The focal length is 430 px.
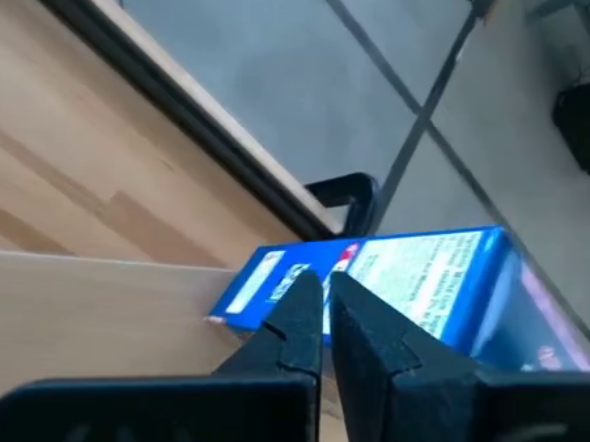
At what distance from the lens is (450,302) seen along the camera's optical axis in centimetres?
10.0

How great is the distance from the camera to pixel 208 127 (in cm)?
34.5

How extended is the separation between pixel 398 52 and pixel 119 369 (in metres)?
1.958

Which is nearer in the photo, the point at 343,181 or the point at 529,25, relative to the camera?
the point at 343,181

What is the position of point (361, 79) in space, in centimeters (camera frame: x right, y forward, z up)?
(26.8, 170.5, 57.2)

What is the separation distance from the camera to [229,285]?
0.190 metres

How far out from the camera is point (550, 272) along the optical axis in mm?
2525

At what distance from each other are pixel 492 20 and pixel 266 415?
9.475ft

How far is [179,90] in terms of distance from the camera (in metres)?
0.330

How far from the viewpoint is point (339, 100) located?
1622 millimetres

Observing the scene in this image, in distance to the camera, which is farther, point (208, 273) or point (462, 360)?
point (208, 273)

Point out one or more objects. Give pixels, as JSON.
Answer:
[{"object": "blue cereal box", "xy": [387, 288]}]

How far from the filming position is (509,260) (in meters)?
0.105

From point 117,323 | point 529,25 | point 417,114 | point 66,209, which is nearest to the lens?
point 117,323

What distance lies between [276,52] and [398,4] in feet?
2.622

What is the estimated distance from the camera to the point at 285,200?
386 mm

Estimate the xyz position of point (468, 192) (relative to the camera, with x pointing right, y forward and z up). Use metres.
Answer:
(0.861, 2.105, 0.140)

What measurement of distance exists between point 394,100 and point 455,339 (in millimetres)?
1851
